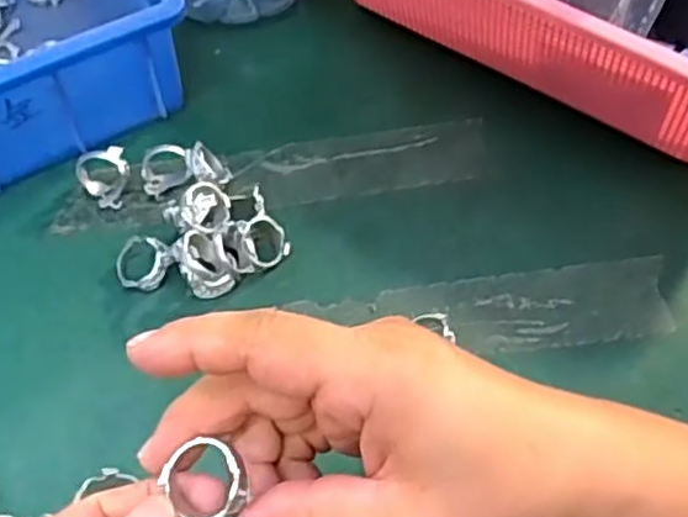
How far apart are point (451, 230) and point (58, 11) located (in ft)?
0.933

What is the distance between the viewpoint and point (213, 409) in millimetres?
229

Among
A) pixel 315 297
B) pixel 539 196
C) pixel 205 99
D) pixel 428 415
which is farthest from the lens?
pixel 205 99

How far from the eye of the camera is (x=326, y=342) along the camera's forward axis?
204 millimetres

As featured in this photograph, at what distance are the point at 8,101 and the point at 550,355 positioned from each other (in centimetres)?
28.2

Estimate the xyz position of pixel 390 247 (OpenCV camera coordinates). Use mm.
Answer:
(23, -6, 377)

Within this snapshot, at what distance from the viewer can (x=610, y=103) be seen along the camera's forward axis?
0.400 m

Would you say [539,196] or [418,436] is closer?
[418,436]

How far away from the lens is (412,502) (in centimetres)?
20.4

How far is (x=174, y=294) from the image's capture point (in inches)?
14.22

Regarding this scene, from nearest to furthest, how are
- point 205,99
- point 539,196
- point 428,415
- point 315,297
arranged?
1. point 428,415
2. point 315,297
3. point 539,196
4. point 205,99

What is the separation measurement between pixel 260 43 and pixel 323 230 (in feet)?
0.502

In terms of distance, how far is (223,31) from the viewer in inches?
18.41

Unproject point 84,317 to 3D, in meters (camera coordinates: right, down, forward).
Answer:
(-0.120, 0.027, 0.356)

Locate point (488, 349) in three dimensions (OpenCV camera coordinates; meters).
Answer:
(0.067, 0.042, 0.343)

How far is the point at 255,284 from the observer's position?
0.363m

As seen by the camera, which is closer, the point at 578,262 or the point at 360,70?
the point at 578,262

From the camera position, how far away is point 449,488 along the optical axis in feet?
0.653

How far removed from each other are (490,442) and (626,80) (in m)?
0.251

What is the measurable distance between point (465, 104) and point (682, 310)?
0.561ft

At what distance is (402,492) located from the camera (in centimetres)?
20.5

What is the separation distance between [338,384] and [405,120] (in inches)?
10.33

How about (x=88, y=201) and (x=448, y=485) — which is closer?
(x=448, y=485)
